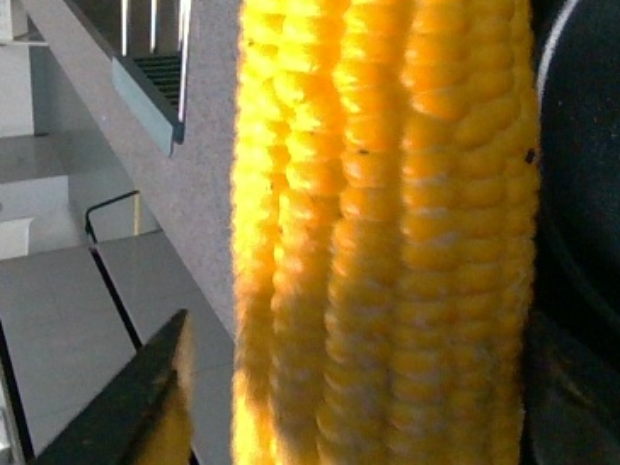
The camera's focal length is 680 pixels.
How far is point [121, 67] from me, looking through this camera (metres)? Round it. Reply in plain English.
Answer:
The depth of point [121, 67] is 0.70 m.
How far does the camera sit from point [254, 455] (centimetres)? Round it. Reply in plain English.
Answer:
The distance from the camera to point [254, 455] is 10 cm.
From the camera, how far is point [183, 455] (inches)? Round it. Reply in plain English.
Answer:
Looking through the camera, point [183, 455] is about 4 in away.
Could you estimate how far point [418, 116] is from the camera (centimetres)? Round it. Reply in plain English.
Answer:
The camera is separated from point [418, 116] by 9 cm.
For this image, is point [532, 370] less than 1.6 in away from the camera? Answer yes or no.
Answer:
no
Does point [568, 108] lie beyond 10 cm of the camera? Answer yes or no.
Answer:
yes
